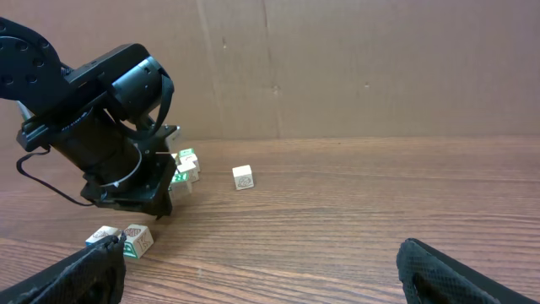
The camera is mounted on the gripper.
the cube at (242, 176) approach depth from the fingertips:
33.0 cm
the cube at (242, 176) L/R of the fingertips:
Left
